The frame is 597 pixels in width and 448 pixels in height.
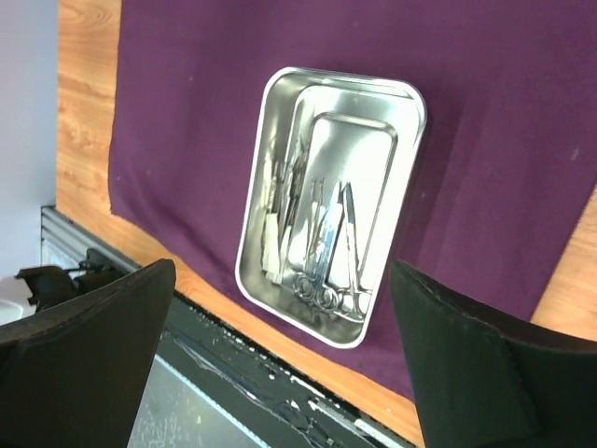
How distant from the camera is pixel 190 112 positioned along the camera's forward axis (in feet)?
1.546

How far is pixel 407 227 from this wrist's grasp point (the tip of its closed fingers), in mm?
212

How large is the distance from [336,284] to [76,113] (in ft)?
1.883

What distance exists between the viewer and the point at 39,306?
0.490 m

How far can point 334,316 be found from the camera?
0.384 m

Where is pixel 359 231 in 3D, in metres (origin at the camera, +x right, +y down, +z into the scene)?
(0.063, 0.009, 0.358)

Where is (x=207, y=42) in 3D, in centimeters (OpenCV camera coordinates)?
(-10.8, -21.9, 44.0)

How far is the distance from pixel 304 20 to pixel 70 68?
50.0 centimetres

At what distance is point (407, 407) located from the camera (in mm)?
358

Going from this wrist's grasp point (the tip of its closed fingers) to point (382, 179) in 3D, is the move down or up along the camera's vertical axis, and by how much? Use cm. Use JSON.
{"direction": "up", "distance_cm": 5.9}

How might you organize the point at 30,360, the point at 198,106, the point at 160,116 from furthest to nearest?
the point at 160,116
the point at 198,106
the point at 30,360

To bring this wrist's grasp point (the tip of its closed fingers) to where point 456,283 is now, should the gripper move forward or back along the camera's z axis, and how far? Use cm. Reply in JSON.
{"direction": "forward", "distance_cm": 16.4}

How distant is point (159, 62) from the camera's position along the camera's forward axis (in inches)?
19.43

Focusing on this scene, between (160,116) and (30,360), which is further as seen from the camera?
(160,116)

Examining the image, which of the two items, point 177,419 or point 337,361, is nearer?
point 337,361

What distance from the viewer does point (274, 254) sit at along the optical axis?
415 millimetres

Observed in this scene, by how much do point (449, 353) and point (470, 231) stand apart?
9.26 inches

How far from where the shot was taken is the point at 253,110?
0.415 m

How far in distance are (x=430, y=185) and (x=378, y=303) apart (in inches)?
4.82

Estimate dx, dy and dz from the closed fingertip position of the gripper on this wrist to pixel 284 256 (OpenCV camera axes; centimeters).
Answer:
(-0.6, 2.0, 26.5)

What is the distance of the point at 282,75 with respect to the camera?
33.5 centimetres

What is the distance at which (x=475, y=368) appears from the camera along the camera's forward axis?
80 mm

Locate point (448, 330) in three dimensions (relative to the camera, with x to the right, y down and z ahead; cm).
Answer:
(4.0, 2.8, 9.4)

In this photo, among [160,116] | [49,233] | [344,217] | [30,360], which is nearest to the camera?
[30,360]

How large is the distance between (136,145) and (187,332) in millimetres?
293

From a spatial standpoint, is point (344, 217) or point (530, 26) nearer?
point (530, 26)

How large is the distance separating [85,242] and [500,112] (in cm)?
70.8
